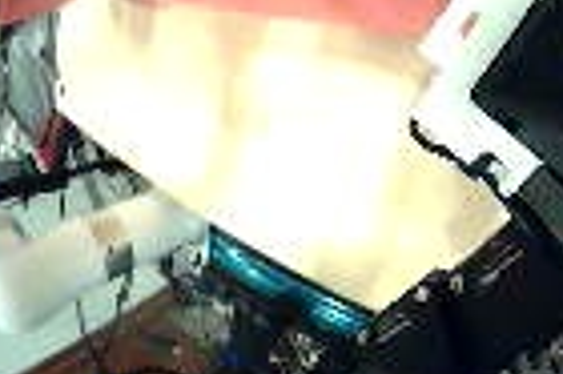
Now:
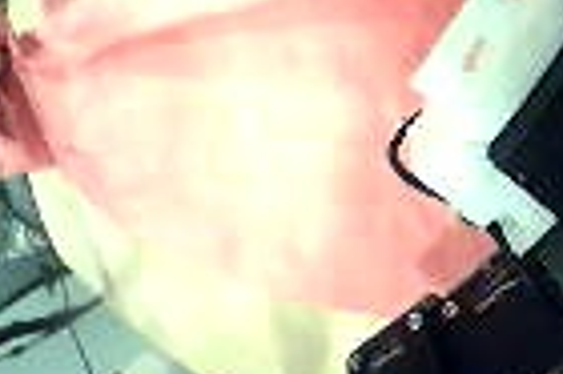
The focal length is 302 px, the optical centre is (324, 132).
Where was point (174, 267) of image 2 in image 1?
[239, 32]
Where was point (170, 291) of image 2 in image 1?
[218, 71]
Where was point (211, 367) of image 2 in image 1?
[225, 187]
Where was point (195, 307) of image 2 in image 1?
[243, 81]
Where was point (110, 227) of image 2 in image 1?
[167, 19]
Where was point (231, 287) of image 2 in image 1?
[304, 30]
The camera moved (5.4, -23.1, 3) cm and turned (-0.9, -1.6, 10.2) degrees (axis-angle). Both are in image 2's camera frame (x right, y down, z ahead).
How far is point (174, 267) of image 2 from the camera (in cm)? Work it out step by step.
In image 1: (239, 32)
Lens distortion: too large to triangulate
Depth ≈ 27.3 cm
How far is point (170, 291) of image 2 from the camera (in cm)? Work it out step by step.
In image 1: (218, 71)
Lens distortion: too large to triangulate
Depth ≈ 29.4 cm
